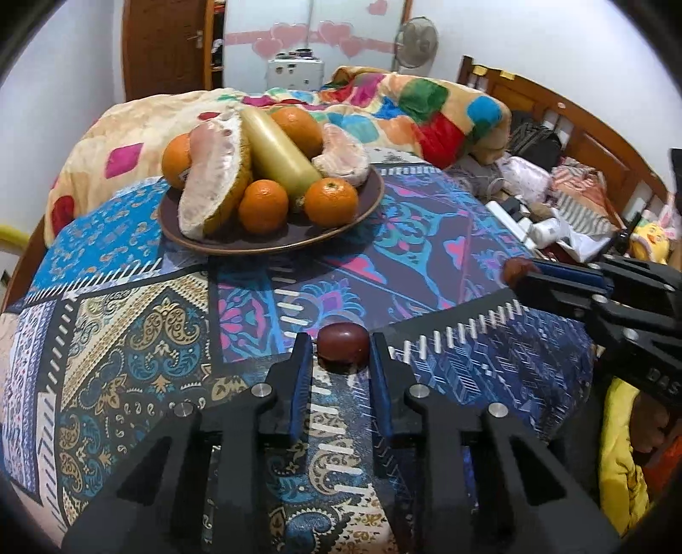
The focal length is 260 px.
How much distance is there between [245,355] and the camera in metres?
0.120

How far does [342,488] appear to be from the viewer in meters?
0.080

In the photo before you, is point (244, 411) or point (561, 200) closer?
point (244, 411)

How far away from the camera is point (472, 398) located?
11.1 cm

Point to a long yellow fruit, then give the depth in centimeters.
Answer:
(279,151), 17.4 centimeters

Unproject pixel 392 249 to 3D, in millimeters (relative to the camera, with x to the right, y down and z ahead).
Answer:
(37, -19, 187)

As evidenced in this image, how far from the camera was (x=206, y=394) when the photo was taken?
0.337 feet

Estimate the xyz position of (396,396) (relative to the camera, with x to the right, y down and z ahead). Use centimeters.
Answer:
(1.8, 3.9, 7.7)

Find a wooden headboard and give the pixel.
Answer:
(596, 137)

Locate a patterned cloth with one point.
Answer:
(140,333)

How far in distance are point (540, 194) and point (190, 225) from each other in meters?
0.984

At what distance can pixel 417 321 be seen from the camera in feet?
0.473

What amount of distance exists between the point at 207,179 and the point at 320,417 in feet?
0.515

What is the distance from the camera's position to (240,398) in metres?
0.072

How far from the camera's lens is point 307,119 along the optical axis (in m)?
0.217

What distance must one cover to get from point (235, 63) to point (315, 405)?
2088 mm

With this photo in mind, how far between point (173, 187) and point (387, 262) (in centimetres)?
19.3

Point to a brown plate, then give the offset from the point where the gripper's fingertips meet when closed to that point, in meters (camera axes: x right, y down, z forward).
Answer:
[371,194], offset (0.023, -0.098, 0.069)

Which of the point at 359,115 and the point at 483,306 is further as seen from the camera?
the point at 359,115

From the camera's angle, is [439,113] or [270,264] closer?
[270,264]

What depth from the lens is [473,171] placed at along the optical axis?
625 mm
